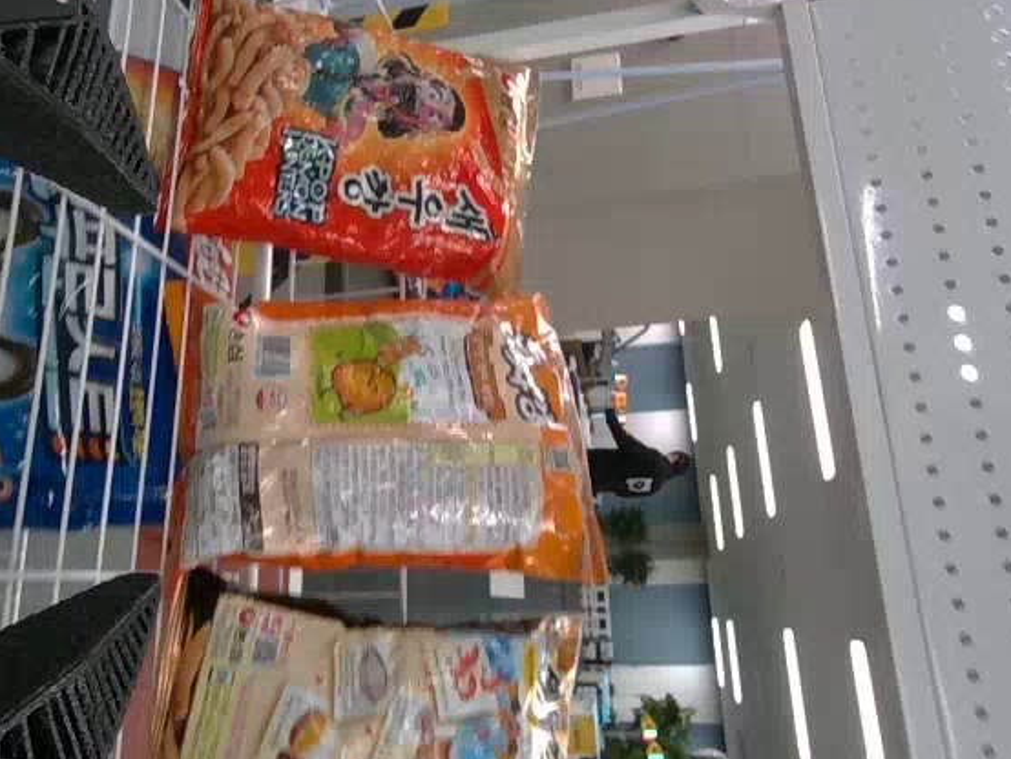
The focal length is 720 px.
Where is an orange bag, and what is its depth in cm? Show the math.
Location: (340, 139)
Opposite edges: (190, 98), (528, 166)
Apparent span = sqrt((528 - 190)^2 + (166 - 98)^2) = 345 px
Actual span: about 20.2 cm
Depth = focal length * actual span / apparent span = 720 * 20.2 / 345 = 42.2 cm
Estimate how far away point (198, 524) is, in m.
0.338
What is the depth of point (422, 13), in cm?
191.7
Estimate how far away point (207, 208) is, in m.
0.384
